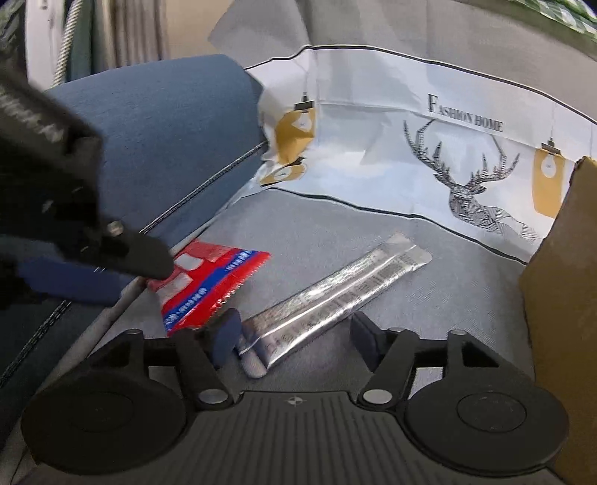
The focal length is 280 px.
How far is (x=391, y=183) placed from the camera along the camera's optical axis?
1.069ft

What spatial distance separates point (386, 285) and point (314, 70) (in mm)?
305

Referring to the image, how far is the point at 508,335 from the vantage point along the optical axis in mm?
156

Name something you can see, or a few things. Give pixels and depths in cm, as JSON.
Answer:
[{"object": "white deer-print cloth", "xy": [429, 149], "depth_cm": 34.8}, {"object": "silver snack packet", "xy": [336, 295], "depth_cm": 17.8}]

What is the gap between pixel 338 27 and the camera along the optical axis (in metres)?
0.311

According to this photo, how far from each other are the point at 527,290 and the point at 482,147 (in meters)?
0.250

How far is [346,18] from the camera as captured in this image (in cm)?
30.2

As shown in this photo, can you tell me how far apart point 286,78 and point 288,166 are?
116mm

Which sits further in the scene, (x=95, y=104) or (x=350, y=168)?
(x=350, y=168)

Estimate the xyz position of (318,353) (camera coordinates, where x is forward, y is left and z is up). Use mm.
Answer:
(154, -13, -60)

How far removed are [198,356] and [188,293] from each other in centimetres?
10.5

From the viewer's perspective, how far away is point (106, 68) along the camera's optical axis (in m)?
0.416

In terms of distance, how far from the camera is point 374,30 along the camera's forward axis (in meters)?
0.300

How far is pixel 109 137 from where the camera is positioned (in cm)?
15.0

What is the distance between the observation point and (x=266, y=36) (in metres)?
0.313

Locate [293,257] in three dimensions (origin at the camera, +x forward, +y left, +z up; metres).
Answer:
(0.216, 0.002, -0.005)

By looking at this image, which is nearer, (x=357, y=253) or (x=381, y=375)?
(x=381, y=375)

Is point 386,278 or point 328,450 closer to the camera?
point 328,450
